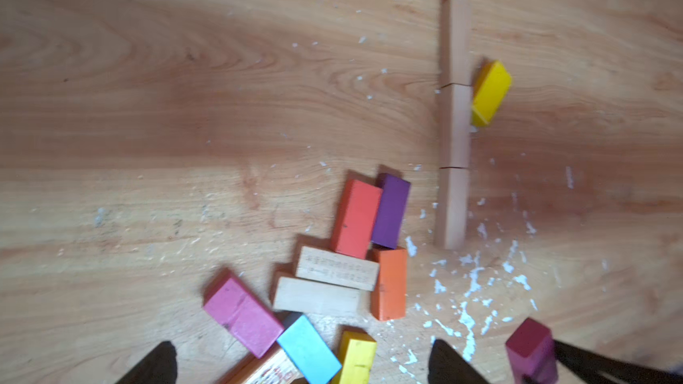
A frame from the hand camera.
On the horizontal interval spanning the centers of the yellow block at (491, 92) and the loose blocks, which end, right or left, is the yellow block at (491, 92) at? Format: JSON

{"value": "right"}

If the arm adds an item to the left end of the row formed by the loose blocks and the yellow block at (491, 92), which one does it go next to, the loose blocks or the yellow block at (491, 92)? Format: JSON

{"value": "the loose blocks"}

